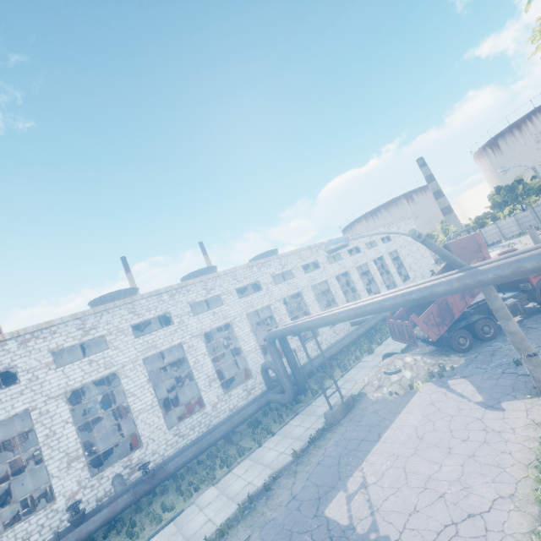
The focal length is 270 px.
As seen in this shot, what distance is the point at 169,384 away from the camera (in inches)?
977

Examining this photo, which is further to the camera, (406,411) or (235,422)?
(235,422)

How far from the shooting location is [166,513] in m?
12.4

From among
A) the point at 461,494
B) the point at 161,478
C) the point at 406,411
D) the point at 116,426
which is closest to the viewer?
the point at 461,494

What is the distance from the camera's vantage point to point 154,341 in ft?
64.6

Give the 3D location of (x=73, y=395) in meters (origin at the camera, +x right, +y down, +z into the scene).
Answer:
(-22.03, 13.91, 30.19)

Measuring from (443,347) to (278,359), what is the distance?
945 centimetres

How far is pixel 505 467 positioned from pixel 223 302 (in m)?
19.6

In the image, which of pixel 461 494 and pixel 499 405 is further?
pixel 499 405

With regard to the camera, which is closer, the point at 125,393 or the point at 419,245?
the point at 125,393

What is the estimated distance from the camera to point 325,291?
56844 mm

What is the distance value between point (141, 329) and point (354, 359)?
26.4m

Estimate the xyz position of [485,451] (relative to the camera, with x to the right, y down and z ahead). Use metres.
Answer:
(6.69, 5.63, 8.41)

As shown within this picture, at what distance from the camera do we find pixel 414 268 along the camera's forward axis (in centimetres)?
4416

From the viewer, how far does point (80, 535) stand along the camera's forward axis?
11.6 meters

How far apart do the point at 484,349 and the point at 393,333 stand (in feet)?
15.3

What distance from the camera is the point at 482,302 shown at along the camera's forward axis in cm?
1744

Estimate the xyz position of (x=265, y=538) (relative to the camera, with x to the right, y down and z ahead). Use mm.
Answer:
(-151, 8670, 8766)

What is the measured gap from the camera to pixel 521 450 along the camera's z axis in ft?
26.1

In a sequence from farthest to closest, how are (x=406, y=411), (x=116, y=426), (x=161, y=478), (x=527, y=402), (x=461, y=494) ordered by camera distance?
(x=116, y=426) > (x=161, y=478) > (x=406, y=411) > (x=527, y=402) > (x=461, y=494)

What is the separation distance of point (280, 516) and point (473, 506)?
6.00 metres

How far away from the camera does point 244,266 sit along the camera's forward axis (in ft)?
84.9

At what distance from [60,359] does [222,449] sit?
2522 cm
